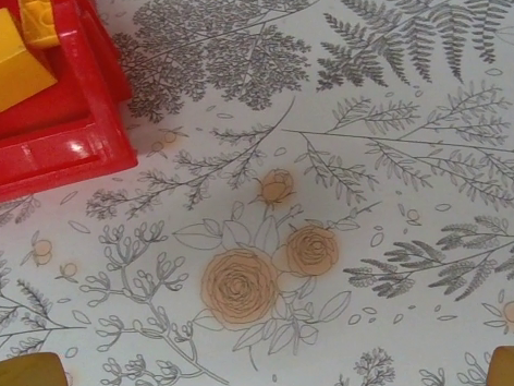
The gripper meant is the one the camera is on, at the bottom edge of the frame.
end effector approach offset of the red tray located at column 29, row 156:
4.7 inches
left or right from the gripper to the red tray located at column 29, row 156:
left
